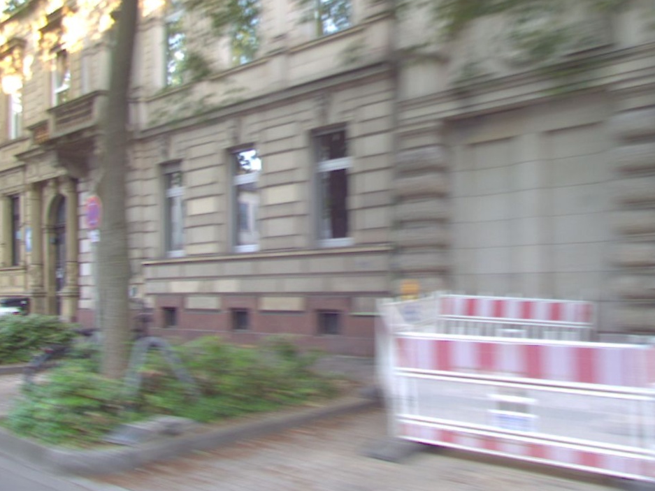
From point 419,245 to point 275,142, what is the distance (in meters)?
4.15

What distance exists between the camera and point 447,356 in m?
5.65

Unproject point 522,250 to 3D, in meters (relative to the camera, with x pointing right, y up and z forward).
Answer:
(2.91, -0.07, 10.26)

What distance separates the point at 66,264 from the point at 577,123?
556 inches

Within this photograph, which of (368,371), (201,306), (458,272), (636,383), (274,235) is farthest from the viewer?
(201,306)

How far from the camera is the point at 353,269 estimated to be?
12188mm

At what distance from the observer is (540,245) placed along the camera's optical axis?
32.9 ft

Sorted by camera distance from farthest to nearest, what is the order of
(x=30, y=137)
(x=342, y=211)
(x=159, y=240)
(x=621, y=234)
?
1. (x=30, y=137)
2. (x=342, y=211)
3. (x=159, y=240)
4. (x=621, y=234)

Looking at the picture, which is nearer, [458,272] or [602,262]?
[602,262]

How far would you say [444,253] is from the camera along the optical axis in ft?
36.1

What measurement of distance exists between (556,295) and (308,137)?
5556 millimetres

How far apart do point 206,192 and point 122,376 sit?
8.65 meters

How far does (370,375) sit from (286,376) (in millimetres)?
2503

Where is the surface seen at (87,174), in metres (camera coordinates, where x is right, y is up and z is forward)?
(-6.17, 1.78, 18.42)

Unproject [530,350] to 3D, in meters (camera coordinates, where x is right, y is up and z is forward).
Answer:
(1.54, -0.77, 5.17)

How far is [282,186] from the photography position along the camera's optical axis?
13.5m

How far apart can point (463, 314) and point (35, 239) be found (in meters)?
14.8

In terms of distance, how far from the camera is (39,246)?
2059 cm

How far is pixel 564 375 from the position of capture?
500cm

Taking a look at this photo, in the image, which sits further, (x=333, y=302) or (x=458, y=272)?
(x=333, y=302)

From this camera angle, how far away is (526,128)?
10285mm

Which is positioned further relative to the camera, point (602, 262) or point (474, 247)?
point (474, 247)

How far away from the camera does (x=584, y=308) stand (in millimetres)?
9397
